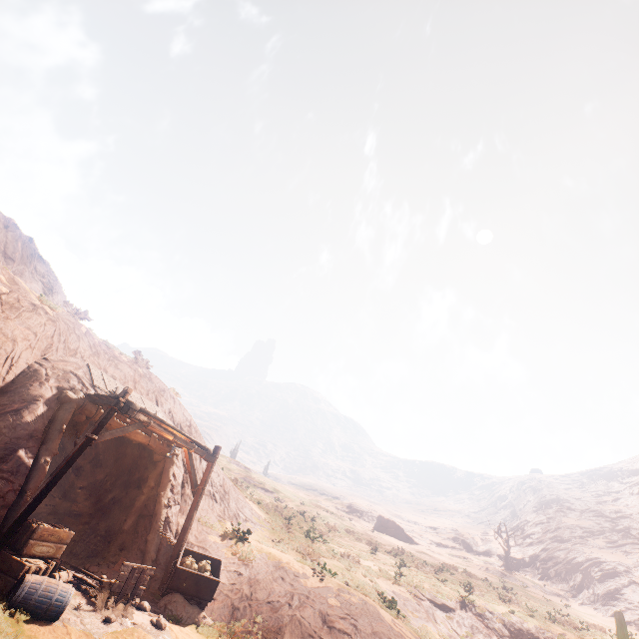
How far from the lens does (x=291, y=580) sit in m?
11.6

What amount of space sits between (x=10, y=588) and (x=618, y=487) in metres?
95.2

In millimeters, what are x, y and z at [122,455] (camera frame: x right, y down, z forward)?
(-8438, 5832, 13672)

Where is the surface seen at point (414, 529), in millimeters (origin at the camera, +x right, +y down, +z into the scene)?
(18065, 39818, 60531)

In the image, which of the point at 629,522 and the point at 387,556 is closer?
the point at 387,556

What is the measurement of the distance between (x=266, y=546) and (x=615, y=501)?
79.4 meters

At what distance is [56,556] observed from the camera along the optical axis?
26.4ft

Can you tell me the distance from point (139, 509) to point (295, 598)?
268 inches

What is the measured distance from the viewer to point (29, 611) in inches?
256

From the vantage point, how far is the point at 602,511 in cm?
5681

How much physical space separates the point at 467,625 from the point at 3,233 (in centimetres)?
5074

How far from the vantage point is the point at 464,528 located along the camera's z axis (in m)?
64.2

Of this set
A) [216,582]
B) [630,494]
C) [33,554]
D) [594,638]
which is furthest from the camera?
[630,494]

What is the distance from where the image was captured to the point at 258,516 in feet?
57.8

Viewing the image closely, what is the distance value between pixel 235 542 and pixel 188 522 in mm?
2902

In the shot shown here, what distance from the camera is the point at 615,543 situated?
47.5m

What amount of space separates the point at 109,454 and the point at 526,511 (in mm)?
81210

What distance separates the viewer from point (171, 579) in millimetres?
10055

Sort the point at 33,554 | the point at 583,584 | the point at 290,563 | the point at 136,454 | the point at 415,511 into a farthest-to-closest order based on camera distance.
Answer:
1. the point at 415,511
2. the point at 583,584
3. the point at 136,454
4. the point at 290,563
5. the point at 33,554

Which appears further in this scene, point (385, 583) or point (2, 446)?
point (385, 583)

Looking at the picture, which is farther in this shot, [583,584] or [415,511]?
[415,511]

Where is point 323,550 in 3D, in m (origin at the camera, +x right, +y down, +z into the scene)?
(0.27, 14.08, 19.47)

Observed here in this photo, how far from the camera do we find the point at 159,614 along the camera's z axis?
30.0ft
